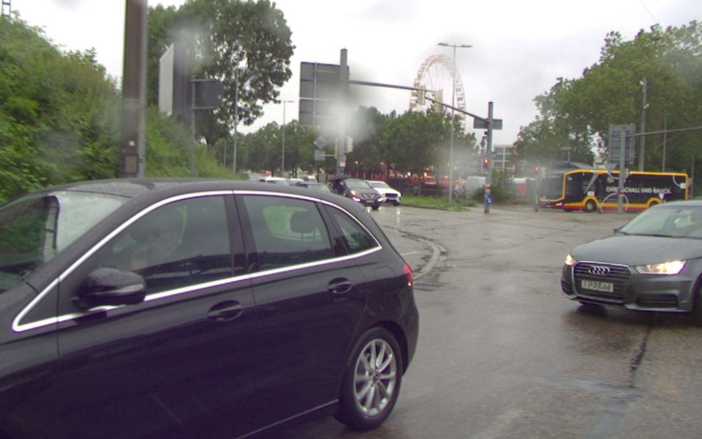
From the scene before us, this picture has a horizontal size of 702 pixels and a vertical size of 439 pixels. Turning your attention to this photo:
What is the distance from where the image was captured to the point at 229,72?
39.7m

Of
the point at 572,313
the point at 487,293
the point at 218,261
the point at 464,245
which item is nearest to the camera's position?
the point at 218,261

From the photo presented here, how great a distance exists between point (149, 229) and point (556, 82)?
70097 mm

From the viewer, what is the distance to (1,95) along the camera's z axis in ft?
45.6

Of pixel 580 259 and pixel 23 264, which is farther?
pixel 580 259

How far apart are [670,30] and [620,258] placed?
67.7m

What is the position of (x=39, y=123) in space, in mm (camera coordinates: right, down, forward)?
(-6906, -2032, 13371)

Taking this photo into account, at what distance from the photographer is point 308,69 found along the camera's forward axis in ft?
81.6

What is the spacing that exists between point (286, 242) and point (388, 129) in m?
61.6

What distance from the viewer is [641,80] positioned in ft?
218

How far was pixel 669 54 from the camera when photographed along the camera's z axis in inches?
2586

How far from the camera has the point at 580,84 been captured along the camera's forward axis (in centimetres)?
6582

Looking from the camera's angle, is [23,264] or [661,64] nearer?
[23,264]

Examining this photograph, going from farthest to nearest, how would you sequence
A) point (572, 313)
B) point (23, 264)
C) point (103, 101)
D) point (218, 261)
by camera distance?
point (103, 101) → point (572, 313) → point (23, 264) → point (218, 261)

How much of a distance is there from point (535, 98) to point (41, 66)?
6064 cm

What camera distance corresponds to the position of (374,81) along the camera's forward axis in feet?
87.6

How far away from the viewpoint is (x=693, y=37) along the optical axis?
67.7 metres

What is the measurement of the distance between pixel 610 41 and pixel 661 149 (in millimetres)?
13216

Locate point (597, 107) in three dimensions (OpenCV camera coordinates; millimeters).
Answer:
(22405, -10086, 64567)

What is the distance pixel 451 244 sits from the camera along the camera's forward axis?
57.1 feet

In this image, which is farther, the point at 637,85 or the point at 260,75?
the point at 637,85

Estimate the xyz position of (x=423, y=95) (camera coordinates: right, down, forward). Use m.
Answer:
(3.31, -5.64, 31.31)

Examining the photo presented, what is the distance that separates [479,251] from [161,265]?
43.4 ft
